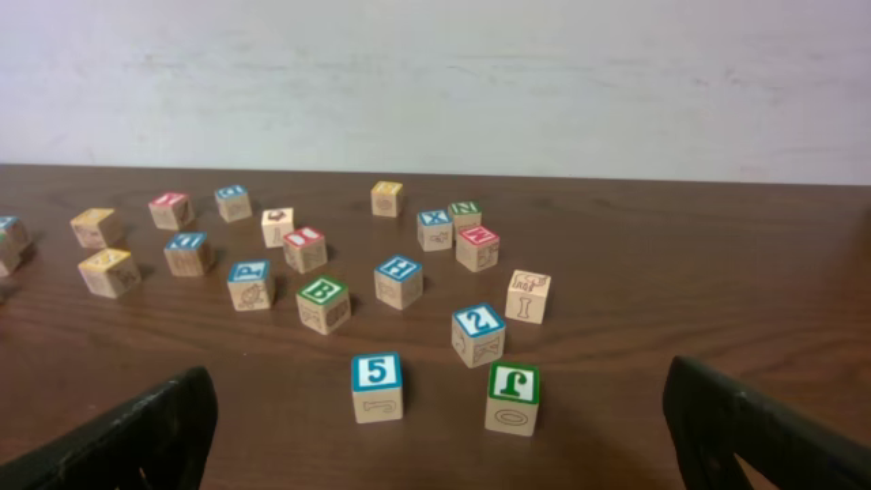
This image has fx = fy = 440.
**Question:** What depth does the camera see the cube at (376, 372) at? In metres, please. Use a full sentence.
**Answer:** From where the picture was taken, the cube at (376, 372) is about 0.276 m away.

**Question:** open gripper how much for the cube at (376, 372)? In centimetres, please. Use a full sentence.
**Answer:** The cube at (376, 372) has a width of 2.9 cm.

